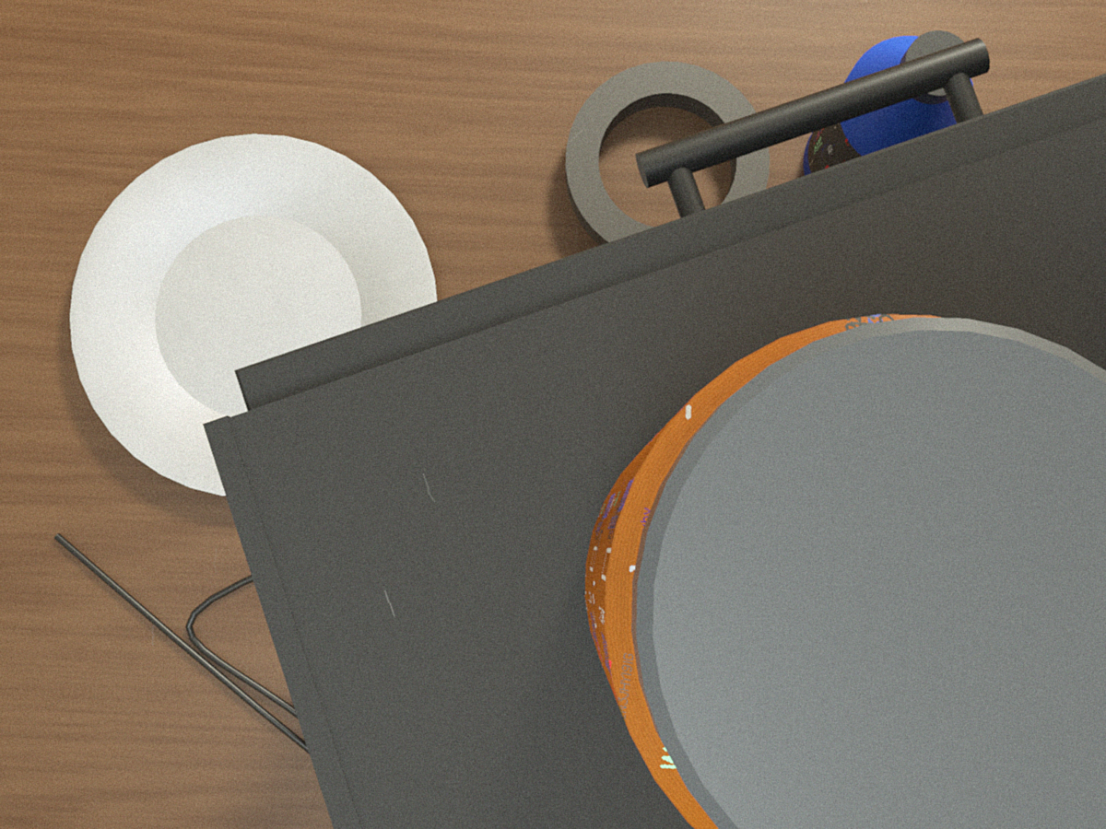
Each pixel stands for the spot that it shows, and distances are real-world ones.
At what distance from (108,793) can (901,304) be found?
57.8cm

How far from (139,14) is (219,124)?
0.080 metres

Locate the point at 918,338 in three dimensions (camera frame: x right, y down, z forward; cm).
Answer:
(4.7, -1.0, 17.8)

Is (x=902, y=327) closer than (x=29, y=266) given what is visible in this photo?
Yes

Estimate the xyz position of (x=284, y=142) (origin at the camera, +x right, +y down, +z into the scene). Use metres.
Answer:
(-0.149, -0.151, 0.763)

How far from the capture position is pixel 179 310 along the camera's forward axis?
766 millimetres

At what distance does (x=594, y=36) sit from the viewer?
2.574 feet

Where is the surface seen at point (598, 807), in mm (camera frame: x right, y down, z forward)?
(10, 90, 314)

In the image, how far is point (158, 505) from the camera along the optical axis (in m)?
0.760

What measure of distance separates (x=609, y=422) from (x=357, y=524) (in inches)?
2.51

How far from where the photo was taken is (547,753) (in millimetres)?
316

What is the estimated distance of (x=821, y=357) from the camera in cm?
17.8

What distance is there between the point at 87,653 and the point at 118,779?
7.0 cm

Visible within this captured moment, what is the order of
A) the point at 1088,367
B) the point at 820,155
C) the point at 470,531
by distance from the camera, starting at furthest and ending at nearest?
the point at 820,155
the point at 470,531
the point at 1088,367

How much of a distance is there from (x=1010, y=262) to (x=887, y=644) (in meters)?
0.178

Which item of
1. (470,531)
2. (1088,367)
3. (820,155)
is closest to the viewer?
(1088,367)

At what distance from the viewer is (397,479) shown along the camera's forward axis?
12.65 inches

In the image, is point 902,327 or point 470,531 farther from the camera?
point 470,531

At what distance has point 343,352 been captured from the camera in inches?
13.09

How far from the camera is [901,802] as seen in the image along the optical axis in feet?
0.567

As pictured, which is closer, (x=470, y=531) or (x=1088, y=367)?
(x=1088, y=367)

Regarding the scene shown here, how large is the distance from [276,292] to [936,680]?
2.081 feet

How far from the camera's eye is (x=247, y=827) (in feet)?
2.439
